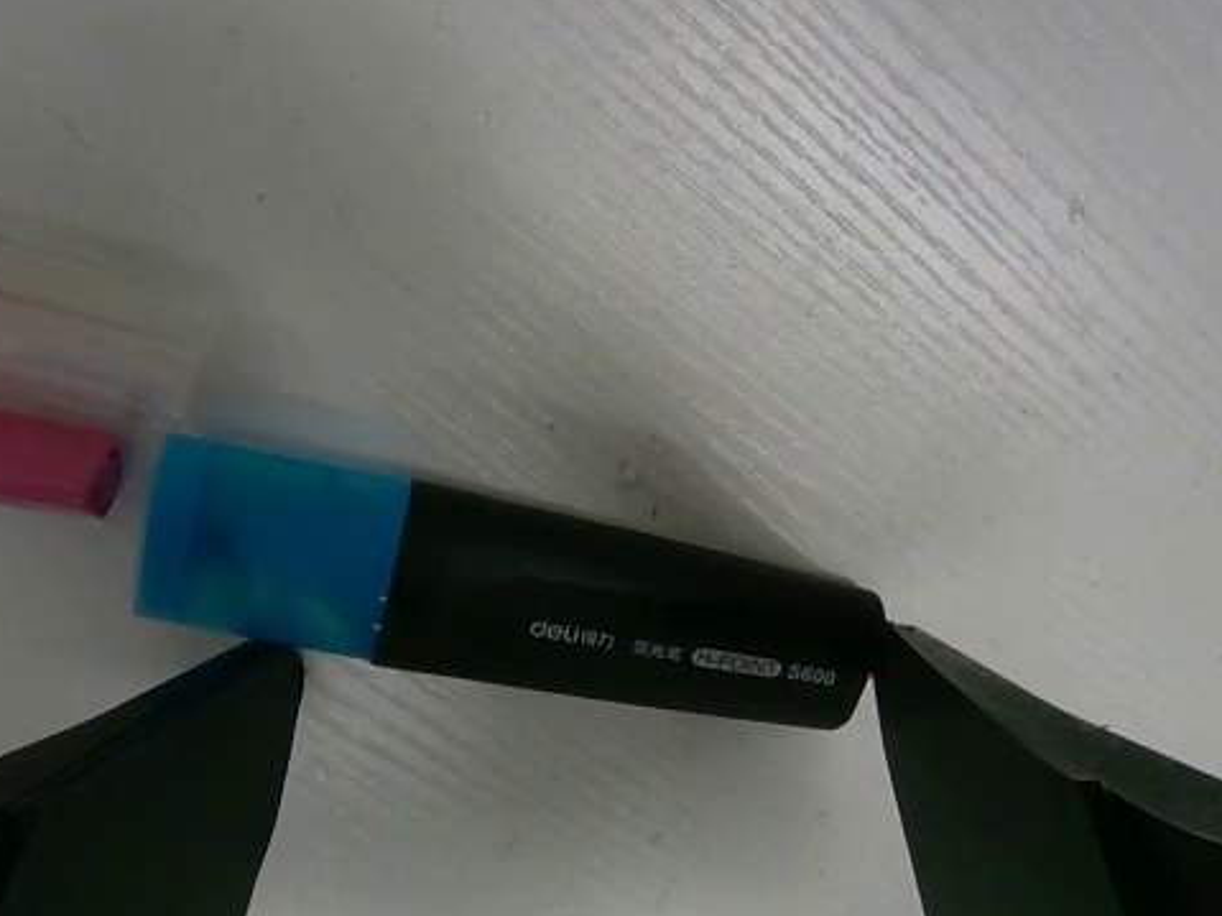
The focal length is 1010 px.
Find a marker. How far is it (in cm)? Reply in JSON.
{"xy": [565, 618], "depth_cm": 13.9}
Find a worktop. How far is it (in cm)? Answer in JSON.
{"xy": [1075, 210], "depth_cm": 14.3}
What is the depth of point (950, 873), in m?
0.118
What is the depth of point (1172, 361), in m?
0.153
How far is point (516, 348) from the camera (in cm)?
14.0
